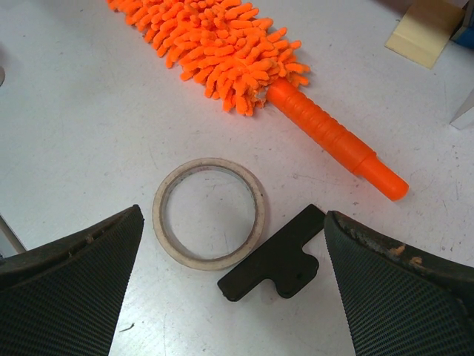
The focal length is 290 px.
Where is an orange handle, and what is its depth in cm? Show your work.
Pixel: (341, 144)
Edge pixels: (269, 85), (404, 195)
Size in pixels = √((404 - 269)² + (195 - 85)²) = 174 px
Real size ≈ 13.9 cm
Distance from the camera = focal length × real size / size in pixels = 290 × 13.9 / 174 = 23.2 cm
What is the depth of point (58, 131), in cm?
27.5
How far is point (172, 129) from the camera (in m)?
0.27
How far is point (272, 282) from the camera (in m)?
0.23
